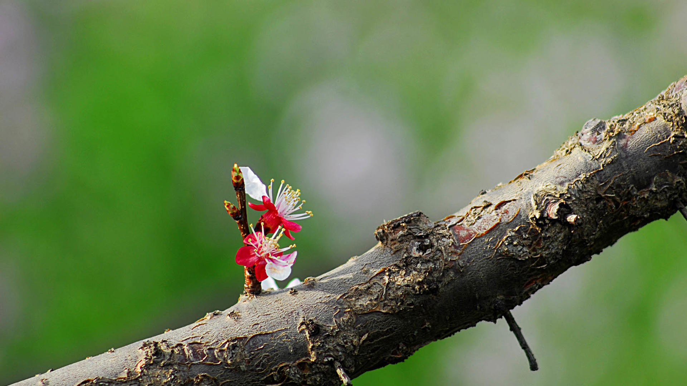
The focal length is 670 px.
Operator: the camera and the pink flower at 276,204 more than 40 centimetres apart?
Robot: nope
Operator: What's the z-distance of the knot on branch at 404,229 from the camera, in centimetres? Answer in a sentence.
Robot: It's roughly 17.4 centimetres from the lens.
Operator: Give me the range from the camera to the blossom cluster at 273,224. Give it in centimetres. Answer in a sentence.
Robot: I'd estimate 19.8 centimetres.
